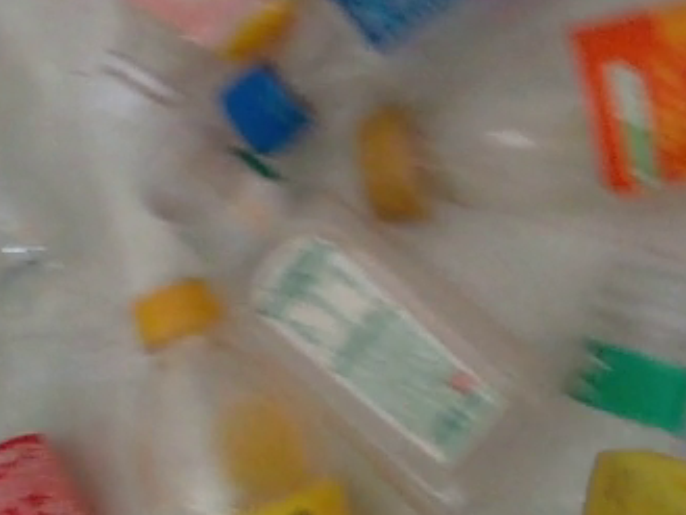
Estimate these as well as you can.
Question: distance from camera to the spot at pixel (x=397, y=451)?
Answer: Approximately 24.6 centimeters

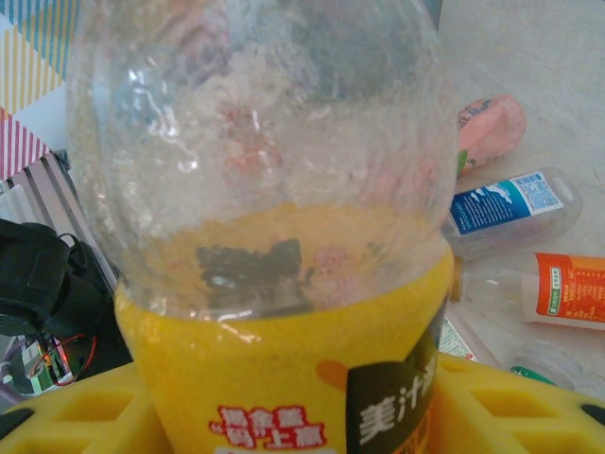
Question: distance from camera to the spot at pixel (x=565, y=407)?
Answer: Approximately 6.2 centimeters

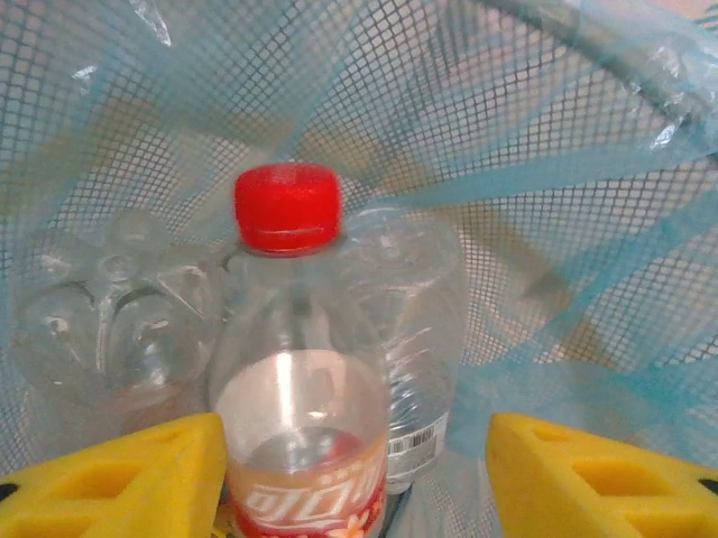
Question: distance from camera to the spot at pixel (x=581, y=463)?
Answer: Approximately 6.9 centimeters

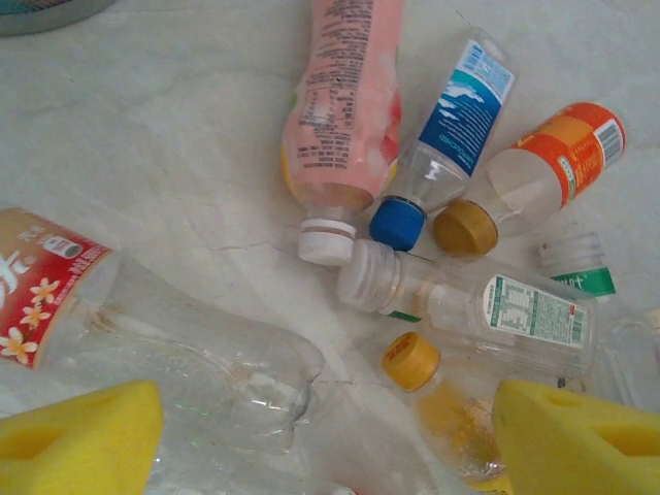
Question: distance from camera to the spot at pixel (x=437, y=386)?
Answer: Approximately 23.9 centimeters

